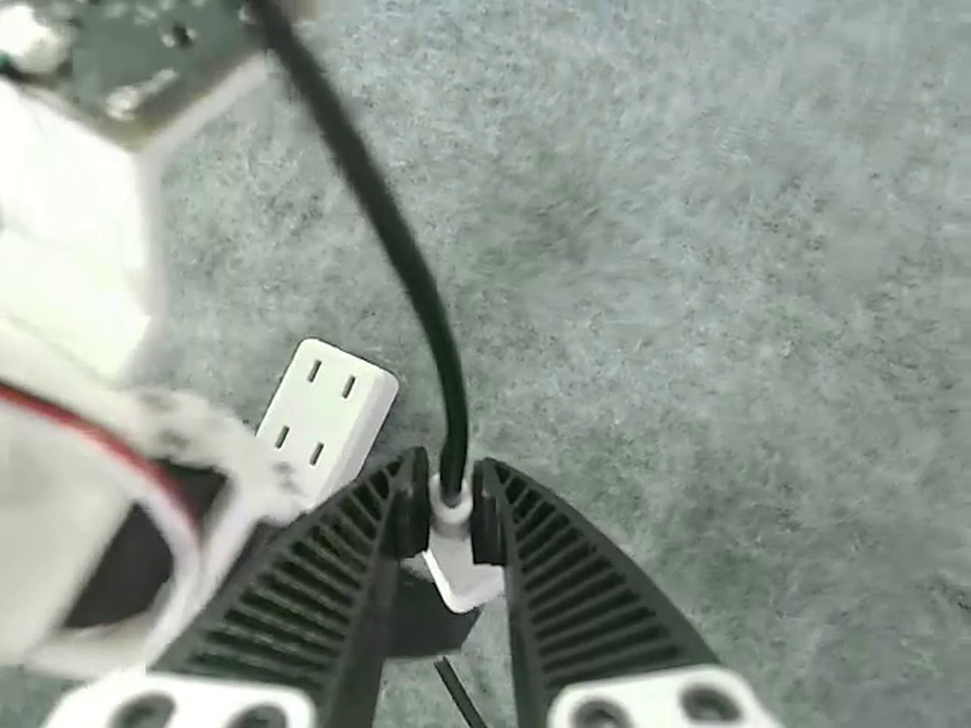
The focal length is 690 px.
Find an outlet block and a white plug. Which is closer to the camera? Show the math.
Outlet block: at (322, 414), depth ≈ 21.6 cm
White plug: at (458, 577), depth ≈ 13.6 cm
Comparison: 13.6 < 21.6
Closer: white plug
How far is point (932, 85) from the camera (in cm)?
26.0
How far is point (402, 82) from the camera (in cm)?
27.1
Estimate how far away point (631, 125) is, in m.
0.259
